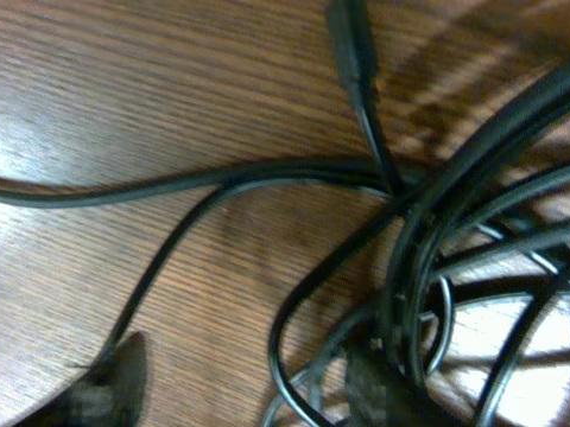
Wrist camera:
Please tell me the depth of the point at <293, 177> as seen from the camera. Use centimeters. 9.3 cm
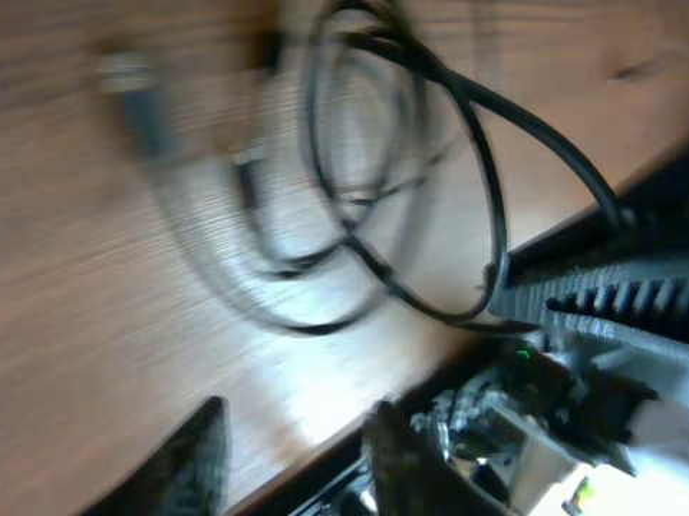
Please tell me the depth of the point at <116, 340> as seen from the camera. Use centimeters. 20.7 cm
